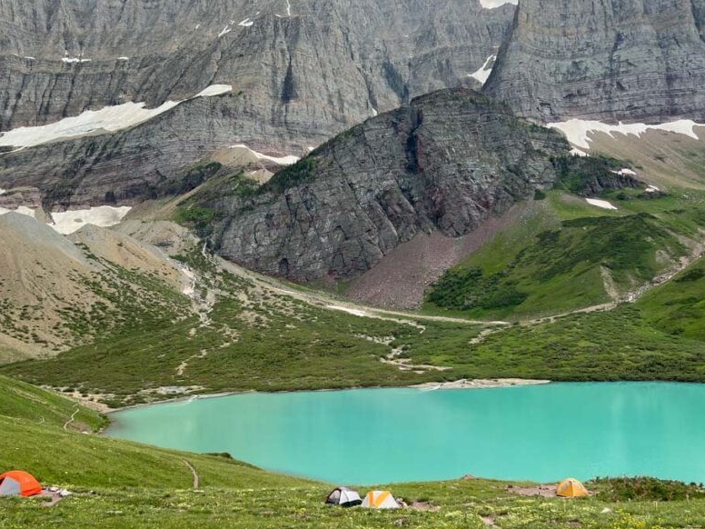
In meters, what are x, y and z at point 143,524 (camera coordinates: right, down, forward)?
(-8.10, 10.04, 20.48)

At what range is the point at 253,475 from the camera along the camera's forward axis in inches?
1737

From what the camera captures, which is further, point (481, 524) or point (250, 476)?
point (250, 476)

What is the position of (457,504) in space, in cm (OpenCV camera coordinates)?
(519, 1206, 2755)

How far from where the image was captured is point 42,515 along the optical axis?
20.9m

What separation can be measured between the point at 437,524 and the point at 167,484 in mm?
21783

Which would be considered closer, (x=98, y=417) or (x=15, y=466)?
(x=15, y=466)

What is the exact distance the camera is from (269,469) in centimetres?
5927

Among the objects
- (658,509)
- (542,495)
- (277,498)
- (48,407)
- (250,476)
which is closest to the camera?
(658,509)

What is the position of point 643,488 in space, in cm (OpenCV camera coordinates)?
(1624, 1257, 3140)

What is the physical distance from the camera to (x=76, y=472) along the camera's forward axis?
3266 cm

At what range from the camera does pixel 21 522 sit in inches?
780

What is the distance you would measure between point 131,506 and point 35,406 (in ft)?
157

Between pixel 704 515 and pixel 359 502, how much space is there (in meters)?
14.4

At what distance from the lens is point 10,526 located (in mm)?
18853

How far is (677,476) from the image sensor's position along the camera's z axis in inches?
2079

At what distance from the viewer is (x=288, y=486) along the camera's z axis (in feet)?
127

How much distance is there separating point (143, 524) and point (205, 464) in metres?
24.8

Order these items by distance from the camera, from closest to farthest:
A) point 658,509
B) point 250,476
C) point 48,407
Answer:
point 658,509
point 250,476
point 48,407

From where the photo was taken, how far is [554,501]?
1121 inches

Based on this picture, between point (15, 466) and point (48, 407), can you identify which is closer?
point (15, 466)

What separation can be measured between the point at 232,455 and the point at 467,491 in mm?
36415

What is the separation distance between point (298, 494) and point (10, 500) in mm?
14627
